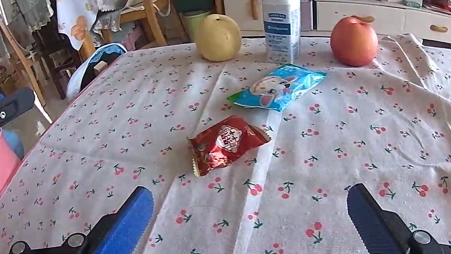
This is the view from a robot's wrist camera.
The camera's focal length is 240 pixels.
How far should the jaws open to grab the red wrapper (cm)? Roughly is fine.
4 cm.

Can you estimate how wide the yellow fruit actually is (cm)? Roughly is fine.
8 cm.

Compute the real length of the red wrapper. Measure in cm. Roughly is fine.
7 cm.

